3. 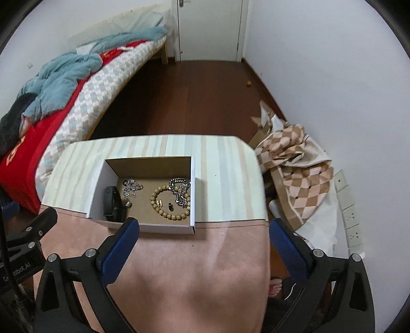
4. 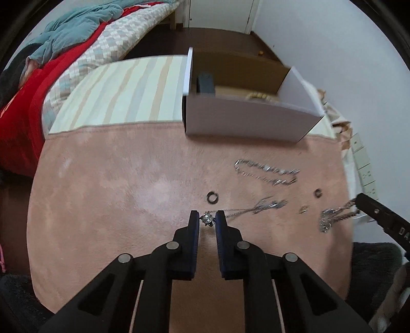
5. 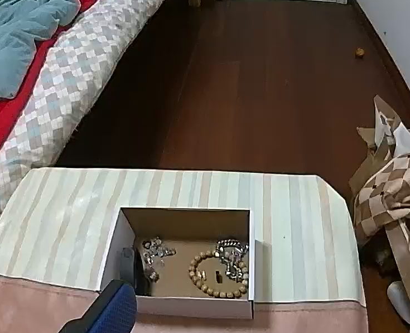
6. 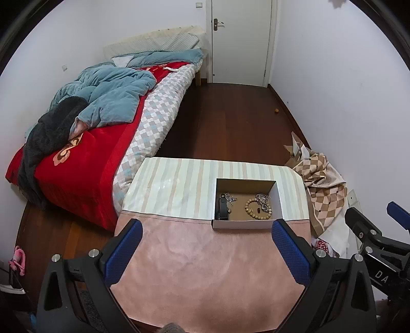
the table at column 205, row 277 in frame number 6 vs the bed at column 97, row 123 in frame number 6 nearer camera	The table
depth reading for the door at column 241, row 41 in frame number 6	61 inches
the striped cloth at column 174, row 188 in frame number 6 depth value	19 inches
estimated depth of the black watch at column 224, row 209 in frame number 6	15 inches
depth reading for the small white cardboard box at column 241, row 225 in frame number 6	15 inches
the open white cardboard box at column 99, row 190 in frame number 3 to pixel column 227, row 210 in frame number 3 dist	10 inches
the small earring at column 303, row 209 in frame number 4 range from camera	7 inches
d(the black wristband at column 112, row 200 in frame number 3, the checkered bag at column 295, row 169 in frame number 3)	28 inches
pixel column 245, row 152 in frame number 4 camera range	8 inches
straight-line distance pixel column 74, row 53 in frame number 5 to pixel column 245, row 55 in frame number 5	40 inches
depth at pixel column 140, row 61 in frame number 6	58 inches
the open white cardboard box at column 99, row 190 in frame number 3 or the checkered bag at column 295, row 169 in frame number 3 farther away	The checkered bag
